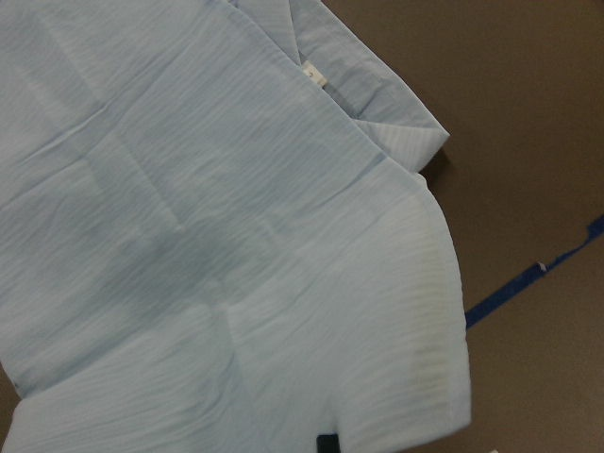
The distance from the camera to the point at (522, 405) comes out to 12 inches.
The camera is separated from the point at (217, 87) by 14 inches.
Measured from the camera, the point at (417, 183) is 13 inches away.
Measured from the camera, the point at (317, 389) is 11 inches away.
